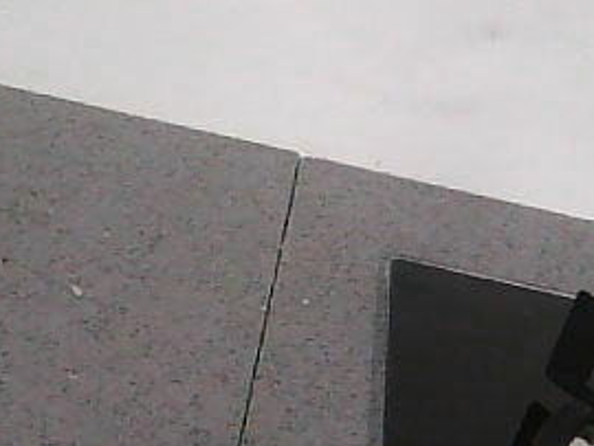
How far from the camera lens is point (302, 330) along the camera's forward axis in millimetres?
524

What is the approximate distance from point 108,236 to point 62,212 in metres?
0.031

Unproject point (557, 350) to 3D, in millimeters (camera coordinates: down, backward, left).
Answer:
(59, -502, -120)

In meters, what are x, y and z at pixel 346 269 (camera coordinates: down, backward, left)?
(0.025, -0.582, -0.027)

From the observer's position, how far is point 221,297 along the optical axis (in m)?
0.531

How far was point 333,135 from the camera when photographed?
671 millimetres

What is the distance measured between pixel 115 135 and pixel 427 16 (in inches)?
7.74

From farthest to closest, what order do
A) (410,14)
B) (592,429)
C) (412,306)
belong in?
1. (410,14)
2. (412,306)
3. (592,429)

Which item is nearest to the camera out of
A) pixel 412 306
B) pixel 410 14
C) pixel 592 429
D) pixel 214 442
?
pixel 214 442

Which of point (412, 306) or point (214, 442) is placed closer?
point (214, 442)

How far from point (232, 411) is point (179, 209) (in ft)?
0.547

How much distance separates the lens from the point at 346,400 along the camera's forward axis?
0.485m

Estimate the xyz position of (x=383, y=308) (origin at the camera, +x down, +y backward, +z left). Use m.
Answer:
(0.044, -0.558, -0.045)

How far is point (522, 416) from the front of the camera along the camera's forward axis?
49.6 cm

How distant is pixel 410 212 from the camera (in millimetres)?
653

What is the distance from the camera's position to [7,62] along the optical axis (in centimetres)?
67.5

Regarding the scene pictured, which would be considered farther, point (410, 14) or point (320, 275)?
point (410, 14)

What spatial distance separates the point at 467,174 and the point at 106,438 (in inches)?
12.78

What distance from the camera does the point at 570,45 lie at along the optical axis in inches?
24.72

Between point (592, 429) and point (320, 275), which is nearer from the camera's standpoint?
point (592, 429)

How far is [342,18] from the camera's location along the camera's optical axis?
2.093ft

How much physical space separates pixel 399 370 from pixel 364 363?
18mm

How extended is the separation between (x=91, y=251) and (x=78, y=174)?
0.077 meters
